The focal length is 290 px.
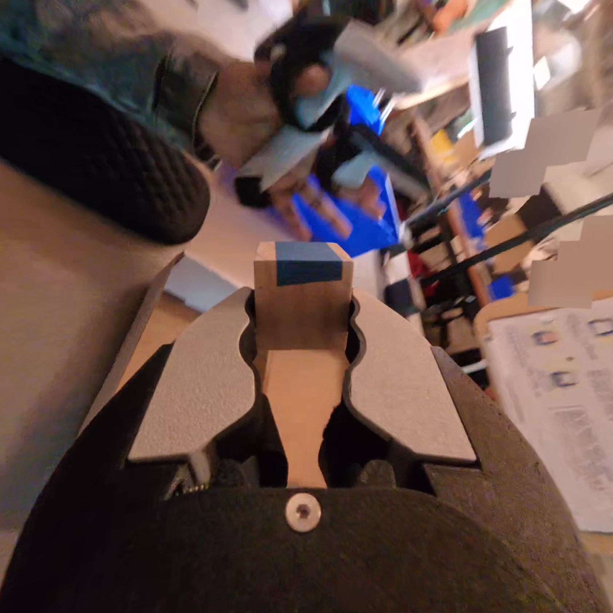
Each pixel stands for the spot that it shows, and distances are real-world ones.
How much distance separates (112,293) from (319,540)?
257mm

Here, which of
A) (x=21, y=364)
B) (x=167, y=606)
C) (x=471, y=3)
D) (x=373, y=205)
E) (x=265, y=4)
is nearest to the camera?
(x=167, y=606)

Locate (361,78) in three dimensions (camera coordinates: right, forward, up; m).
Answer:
(0.028, 0.156, 0.119)

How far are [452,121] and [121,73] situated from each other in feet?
17.017

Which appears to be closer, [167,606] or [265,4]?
[167,606]

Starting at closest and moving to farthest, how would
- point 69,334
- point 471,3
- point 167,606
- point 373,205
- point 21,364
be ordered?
point 167,606 < point 21,364 < point 69,334 < point 373,205 < point 471,3

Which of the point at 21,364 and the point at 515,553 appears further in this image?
the point at 21,364

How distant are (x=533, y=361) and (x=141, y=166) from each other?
56.6cm

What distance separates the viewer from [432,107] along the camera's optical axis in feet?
13.763

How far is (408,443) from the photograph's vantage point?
0.213 feet

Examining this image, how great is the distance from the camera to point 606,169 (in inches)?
163.34

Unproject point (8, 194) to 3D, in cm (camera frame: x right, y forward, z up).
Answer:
(-21.8, 21.2, 8.1)

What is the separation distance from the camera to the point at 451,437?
6.7 centimetres

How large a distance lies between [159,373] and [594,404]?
0.529 meters

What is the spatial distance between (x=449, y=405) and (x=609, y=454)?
18.29 inches

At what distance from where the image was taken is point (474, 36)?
2.092ft

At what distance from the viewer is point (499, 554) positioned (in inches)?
1.78

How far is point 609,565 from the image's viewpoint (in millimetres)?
3281

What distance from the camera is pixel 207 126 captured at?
22.0 centimetres

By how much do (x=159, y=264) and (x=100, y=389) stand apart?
12.2 centimetres

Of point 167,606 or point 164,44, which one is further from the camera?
point 164,44

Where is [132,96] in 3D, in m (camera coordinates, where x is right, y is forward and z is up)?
(-0.122, 0.205, 0.146)

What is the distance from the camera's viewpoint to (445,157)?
8.941ft
